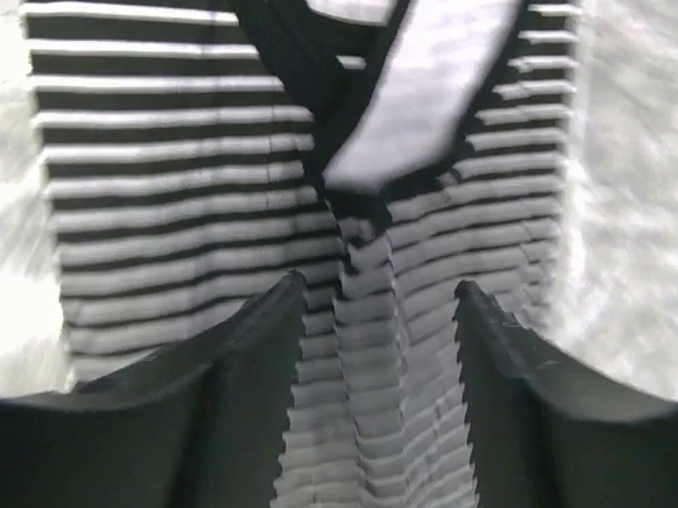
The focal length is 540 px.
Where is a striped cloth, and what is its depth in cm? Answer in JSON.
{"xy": [186, 203], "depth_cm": 17.5}
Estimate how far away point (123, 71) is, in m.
0.158
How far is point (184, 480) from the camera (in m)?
0.069
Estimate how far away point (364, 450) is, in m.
0.217
